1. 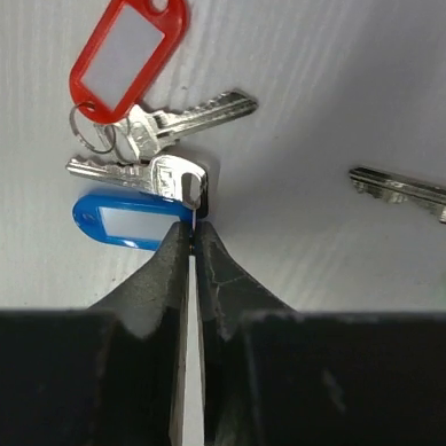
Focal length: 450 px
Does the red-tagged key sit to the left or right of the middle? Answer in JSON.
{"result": "left"}
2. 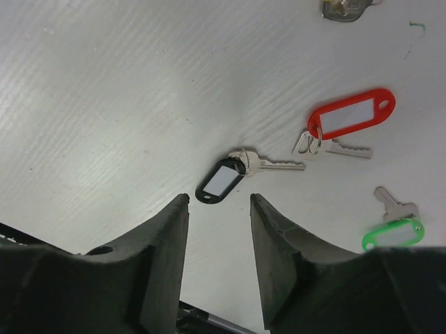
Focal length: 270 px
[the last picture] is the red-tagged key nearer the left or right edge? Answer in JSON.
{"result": "right"}
